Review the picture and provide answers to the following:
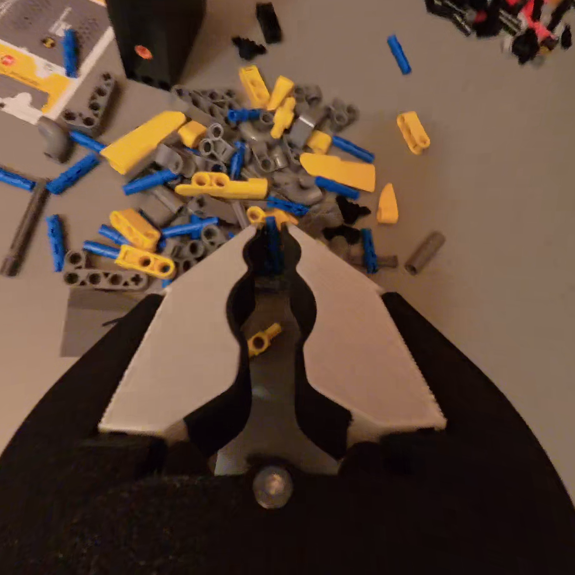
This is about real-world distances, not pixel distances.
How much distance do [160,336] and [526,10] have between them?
0.993 feet

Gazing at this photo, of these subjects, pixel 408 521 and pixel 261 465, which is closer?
pixel 408 521

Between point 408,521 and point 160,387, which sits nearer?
point 408,521

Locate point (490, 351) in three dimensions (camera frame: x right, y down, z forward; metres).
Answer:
(0.097, 0.030, 0.175)

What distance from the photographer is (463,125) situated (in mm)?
199

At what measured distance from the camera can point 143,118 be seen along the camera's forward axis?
0.525 ft

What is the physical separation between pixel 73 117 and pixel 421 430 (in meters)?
0.18

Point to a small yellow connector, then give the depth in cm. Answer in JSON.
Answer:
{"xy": [263, 340], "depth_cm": 15.1}

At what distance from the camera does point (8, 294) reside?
0.14m

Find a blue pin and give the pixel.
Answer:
(272,247)

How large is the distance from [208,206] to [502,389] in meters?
0.16

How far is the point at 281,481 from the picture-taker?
5.7cm

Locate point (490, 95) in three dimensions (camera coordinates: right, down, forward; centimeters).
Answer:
(12.1, -11.6, 20.7)

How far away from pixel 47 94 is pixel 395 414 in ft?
0.63

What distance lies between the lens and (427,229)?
18.1 centimetres

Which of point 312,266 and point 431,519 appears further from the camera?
point 312,266

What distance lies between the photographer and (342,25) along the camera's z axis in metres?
0.20

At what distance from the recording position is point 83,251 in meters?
0.14

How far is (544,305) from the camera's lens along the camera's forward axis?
187mm
